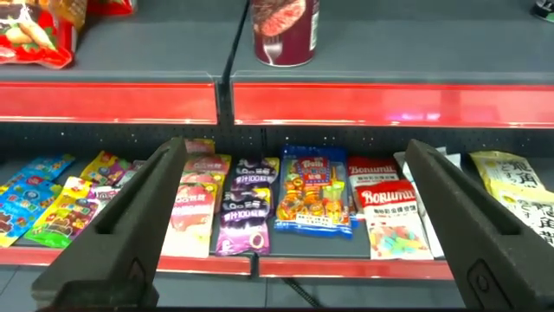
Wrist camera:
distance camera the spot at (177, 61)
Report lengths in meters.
0.293 meters.
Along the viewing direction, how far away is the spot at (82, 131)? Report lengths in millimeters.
727 millimeters.
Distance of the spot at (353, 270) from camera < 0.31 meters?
Nope.
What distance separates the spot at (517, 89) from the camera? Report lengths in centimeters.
25.4 centimeters.
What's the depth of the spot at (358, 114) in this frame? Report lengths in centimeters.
26.9 centimeters.
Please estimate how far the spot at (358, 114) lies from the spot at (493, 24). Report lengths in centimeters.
23.0 centimeters.
